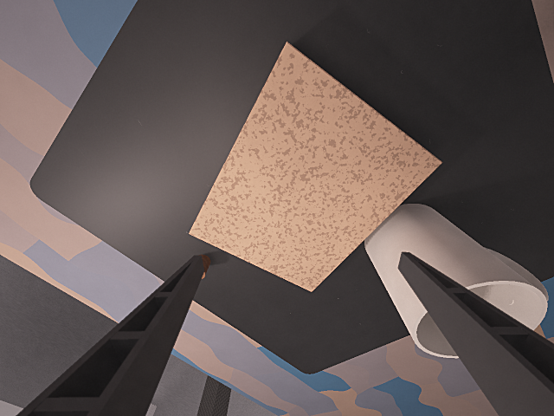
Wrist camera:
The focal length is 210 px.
The spot at pixel (99, 149) sits twenty-one centimetres from the camera.
The spot at pixel (151, 208) sits twenty-four centimetres from the camera.
The mug @ (455, 263) sits sixteen centimetres from the camera.
The spot at pixel (43, 25) sits seventeen centimetres from the camera.
